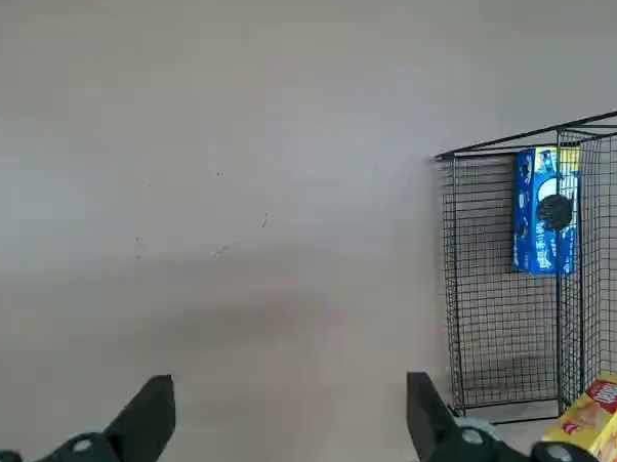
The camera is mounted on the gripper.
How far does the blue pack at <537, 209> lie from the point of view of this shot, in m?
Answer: around 0.529 m
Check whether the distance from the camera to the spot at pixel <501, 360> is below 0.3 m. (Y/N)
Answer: N
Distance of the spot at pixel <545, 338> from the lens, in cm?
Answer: around 60.5 cm
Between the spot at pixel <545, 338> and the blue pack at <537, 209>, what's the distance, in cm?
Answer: around 21.9 cm
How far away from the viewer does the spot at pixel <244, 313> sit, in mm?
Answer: around 604 mm
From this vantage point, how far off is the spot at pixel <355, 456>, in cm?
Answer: around 62.1 cm
